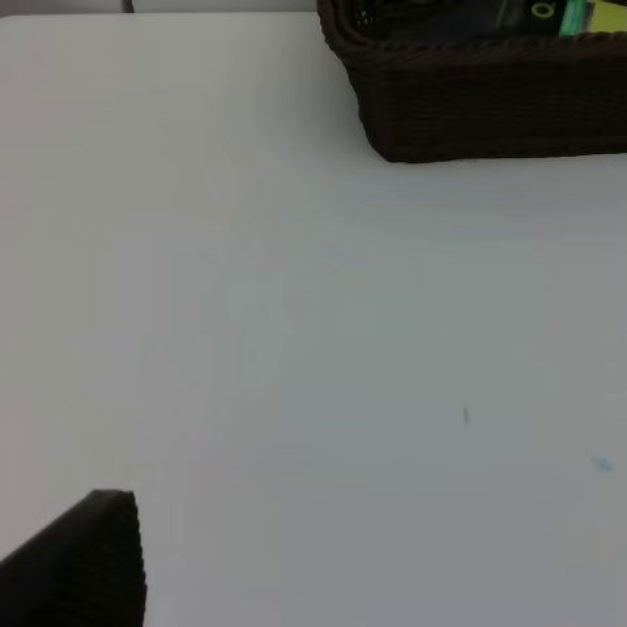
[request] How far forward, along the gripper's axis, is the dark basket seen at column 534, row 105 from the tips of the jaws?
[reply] It's 40.2 cm.
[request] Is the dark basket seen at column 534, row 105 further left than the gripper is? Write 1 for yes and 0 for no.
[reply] 0
